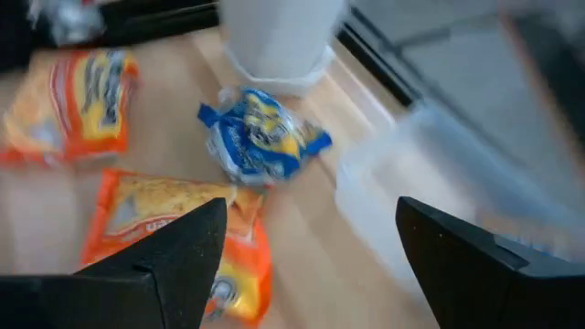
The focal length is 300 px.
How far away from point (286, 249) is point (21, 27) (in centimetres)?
34.6

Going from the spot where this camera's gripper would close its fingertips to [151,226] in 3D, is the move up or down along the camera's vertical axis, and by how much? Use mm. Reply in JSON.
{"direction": "down", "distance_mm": 26}

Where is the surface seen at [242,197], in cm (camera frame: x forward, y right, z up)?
(24.1, -3.8, -2.7)

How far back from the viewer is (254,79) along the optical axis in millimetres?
324

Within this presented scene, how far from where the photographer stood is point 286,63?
0.309 m

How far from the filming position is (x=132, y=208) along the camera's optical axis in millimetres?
226

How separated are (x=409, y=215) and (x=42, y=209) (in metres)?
0.288

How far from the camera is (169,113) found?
0.314 m

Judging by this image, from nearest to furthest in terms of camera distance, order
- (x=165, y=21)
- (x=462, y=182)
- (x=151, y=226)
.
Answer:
1. (x=151, y=226)
2. (x=462, y=182)
3. (x=165, y=21)

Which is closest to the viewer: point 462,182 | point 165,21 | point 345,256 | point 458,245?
point 458,245

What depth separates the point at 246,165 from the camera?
9.64 inches

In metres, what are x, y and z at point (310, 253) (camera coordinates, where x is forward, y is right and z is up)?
(0.256, 0.017, -0.076)

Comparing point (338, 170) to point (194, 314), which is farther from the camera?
point (338, 170)

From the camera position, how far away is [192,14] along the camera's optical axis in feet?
1.252

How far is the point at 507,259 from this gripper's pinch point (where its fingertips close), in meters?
0.058

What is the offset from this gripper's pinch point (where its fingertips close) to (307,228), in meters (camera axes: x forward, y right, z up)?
(0.158, 0.005, -0.038)

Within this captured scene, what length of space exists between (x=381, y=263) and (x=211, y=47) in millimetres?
315

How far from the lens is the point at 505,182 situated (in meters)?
0.265

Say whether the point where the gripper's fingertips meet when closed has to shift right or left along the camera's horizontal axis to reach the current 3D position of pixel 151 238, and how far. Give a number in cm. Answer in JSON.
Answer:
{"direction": "left", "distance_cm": 4.4}

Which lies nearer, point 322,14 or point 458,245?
point 458,245

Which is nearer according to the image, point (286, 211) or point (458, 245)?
point (458, 245)

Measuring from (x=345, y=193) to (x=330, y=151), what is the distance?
49mm

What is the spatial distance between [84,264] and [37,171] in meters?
0.120

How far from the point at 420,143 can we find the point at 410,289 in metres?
0.152

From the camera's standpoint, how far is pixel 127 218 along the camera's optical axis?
0.221 meters

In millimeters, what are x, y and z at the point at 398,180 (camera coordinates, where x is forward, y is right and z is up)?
(306, 111, -16)

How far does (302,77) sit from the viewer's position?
0.331 meters
